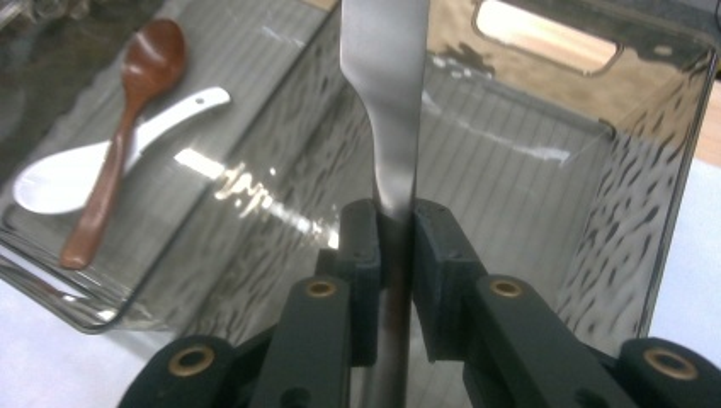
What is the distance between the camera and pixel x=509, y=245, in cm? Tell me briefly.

It's about 22.5 centimeters away.

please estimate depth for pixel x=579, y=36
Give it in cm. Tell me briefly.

Somewhere near 21.4 centimeters.

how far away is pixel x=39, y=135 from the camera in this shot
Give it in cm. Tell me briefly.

24.7 centimeters or so.

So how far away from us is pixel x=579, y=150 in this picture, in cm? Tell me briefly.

About 24.6 centimeters from the camera.

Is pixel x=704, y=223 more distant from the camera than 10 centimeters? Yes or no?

yes

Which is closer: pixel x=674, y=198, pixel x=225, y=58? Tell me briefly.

That's pixel x=674, y=198.

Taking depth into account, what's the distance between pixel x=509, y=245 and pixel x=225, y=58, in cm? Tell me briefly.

Roughly 23.8 centimeters.

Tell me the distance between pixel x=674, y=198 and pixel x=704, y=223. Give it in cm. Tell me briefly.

My estimate is 10.9 centimeters.

